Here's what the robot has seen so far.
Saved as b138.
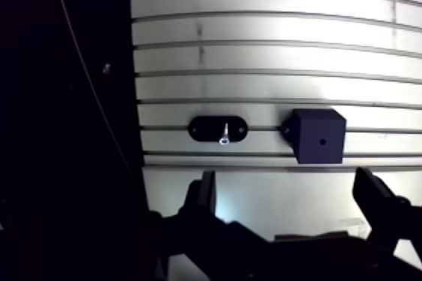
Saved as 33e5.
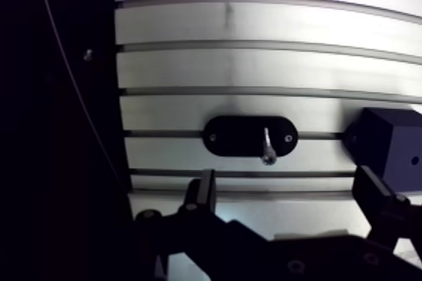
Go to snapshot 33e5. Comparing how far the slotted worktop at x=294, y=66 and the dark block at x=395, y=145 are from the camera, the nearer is the dark block.
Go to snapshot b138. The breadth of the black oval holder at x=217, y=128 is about 4.7 cm.
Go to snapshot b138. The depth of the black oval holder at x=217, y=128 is 49.5 cm.
